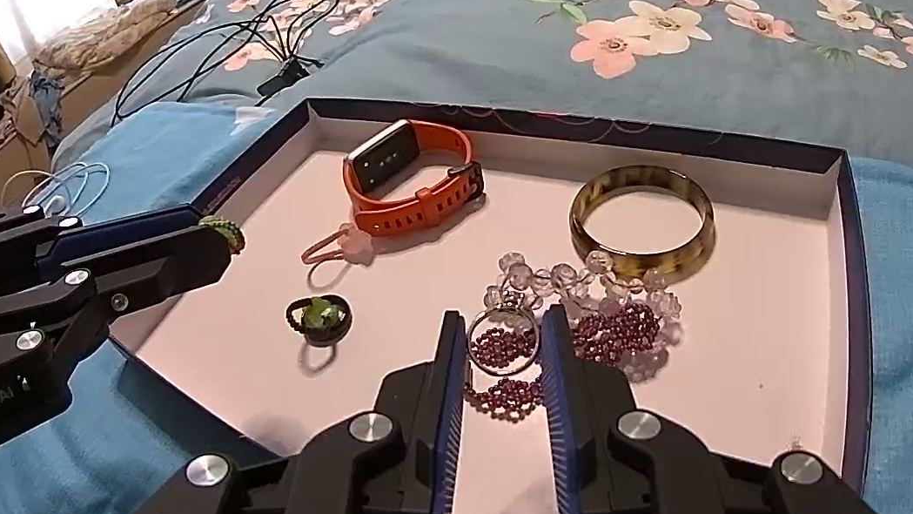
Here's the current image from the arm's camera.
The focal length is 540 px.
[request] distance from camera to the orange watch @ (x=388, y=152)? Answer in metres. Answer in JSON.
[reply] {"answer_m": 0.271}
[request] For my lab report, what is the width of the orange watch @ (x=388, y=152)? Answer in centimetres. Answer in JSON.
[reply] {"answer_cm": 6.7}
